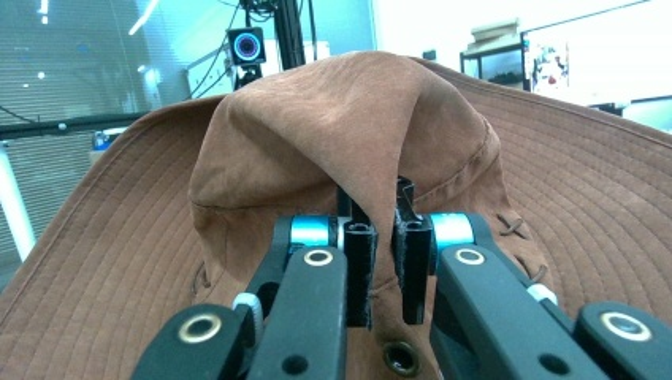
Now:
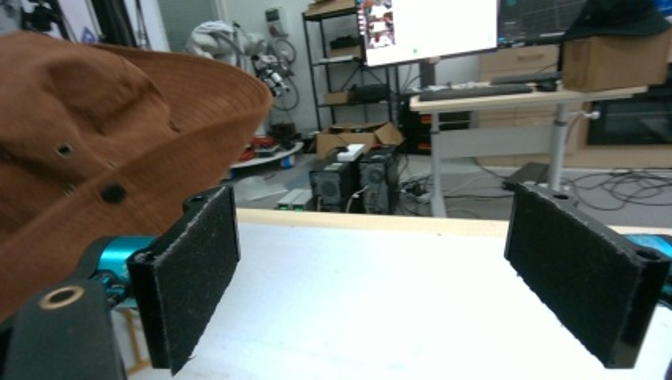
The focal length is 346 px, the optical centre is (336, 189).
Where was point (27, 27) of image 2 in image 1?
[238, 89]
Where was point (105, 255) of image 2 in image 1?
on the gripper
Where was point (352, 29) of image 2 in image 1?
[514, 65]
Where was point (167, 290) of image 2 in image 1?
on the gripper
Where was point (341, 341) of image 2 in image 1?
out of view
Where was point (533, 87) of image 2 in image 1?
out of view
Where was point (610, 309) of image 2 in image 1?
on the gripper
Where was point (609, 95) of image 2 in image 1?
out of view
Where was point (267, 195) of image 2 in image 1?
hidden
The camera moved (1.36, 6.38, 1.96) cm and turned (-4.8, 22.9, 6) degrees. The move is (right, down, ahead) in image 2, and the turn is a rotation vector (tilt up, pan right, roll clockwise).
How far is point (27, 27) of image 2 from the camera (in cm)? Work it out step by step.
Match in image 1: (238, 89)
Lens distortion: small
Corrected for the turn = (238, 89) rotated by (4.8, -22.9, -6) degrees = (36, 50)
Disparity in y = 50 - 27 = 23 px
Pixels from centre = 50 - 189 = -139 px
Depth = (focal length × move down - pixels from centre × move ahead) / disparity = (346 × 6.38 - (-139) × 1.96) / 23 = (2207.48 - (-272.44)) / 23 = 2479.92 / 23 = 107.8 cm
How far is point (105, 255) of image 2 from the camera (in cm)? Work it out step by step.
Match in image 1: it moves with the camera, so can't triangulate
Depth ≈ 7.3 cm
